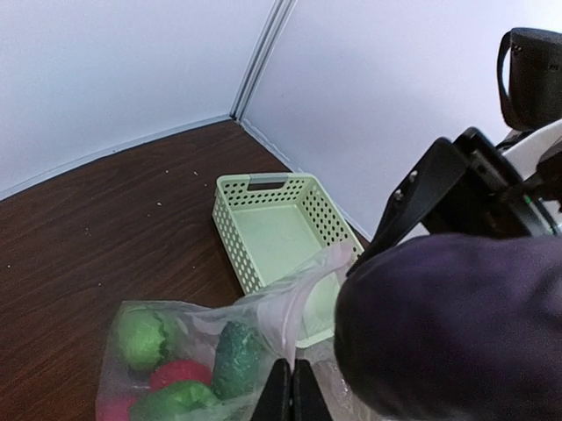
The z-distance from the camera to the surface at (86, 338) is twelve inches.
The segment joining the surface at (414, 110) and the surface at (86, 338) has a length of twenty-seven inches.
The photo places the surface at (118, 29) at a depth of fourteen inches.
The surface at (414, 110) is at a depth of twenty-one inches.
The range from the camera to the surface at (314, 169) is twenty-eight inches.
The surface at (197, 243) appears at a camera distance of eighteen inches.
